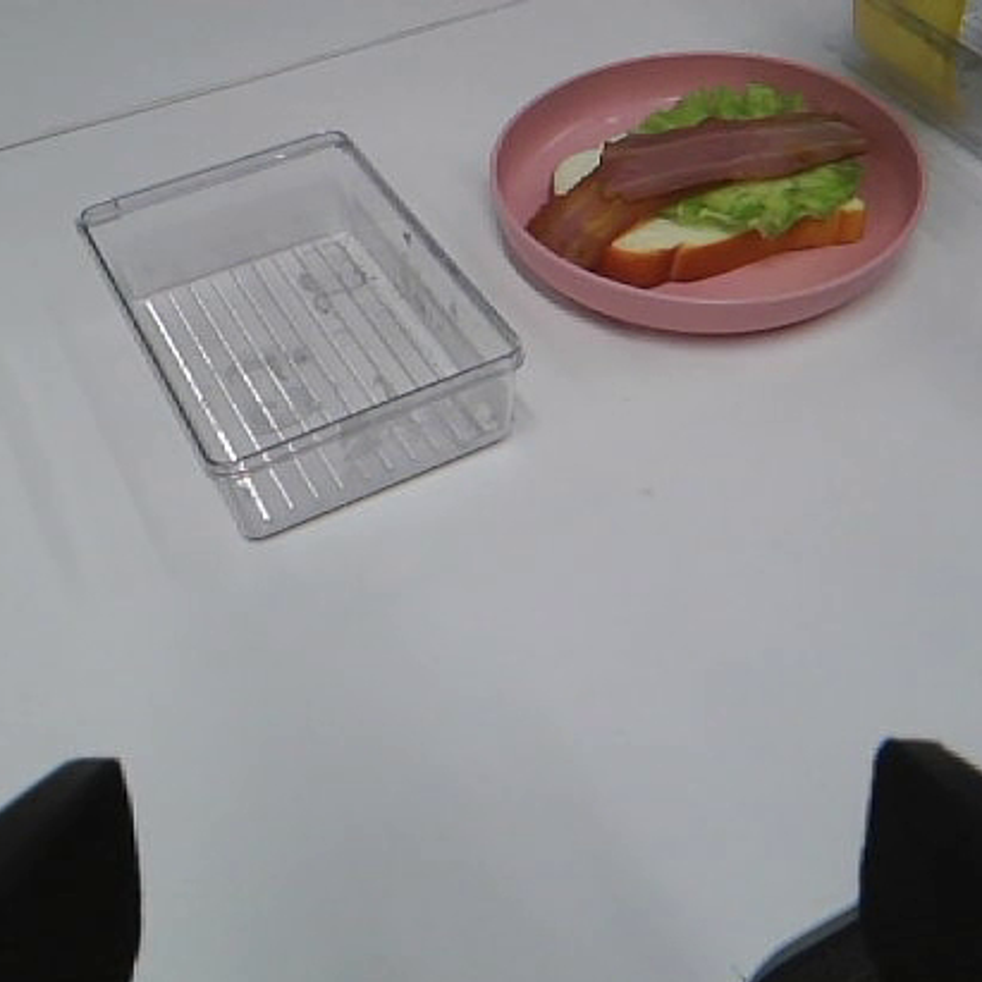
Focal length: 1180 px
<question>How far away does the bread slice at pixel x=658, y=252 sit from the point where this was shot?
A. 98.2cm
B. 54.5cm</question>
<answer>B. 54.5cm</answer>
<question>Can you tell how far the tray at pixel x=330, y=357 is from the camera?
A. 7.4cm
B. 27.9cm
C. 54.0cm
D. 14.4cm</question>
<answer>C. 54.0cm</answer>
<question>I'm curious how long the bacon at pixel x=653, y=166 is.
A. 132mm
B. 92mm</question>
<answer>A. 132mm</answer>
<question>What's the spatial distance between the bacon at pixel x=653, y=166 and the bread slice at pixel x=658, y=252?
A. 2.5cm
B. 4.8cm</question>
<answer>B. 4.8cm</answer>
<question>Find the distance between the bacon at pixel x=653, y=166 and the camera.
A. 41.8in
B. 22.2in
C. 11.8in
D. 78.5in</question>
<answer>B. 22.2in</answer>
